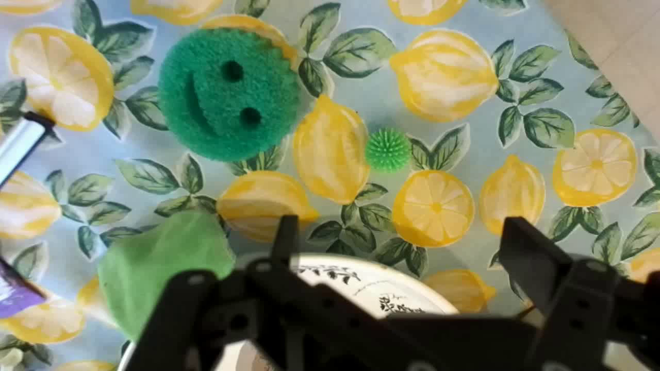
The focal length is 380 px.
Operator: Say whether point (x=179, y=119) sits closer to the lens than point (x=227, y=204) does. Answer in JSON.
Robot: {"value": true}
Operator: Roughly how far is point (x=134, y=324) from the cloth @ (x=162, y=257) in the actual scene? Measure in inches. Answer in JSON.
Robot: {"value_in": 2.0}
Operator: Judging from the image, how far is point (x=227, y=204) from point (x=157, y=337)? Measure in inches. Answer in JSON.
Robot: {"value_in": 10.0}
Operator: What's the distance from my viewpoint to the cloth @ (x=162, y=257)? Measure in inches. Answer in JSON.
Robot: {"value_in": 11.0}
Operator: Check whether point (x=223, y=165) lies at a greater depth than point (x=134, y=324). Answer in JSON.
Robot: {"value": true}
